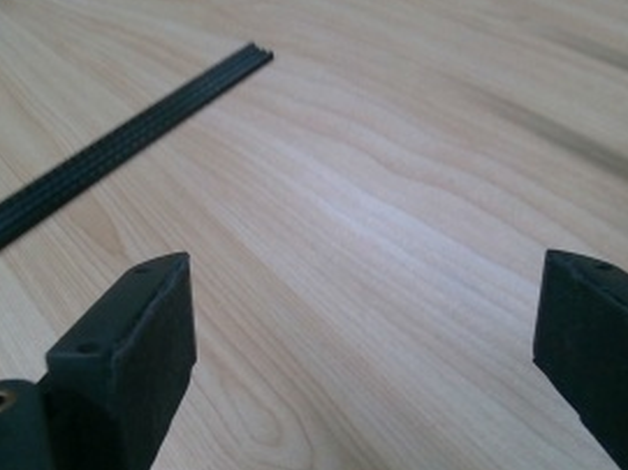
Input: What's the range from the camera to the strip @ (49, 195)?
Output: 23.4 centimetres
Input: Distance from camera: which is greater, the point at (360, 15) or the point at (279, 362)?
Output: the point at (360, 15)
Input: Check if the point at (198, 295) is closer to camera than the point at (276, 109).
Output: yes
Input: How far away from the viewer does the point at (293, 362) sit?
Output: 17.5 centimetres
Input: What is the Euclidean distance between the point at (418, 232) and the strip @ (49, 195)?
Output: 16.8 centimetres
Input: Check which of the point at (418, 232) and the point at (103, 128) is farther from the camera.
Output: the point at (103, 128)
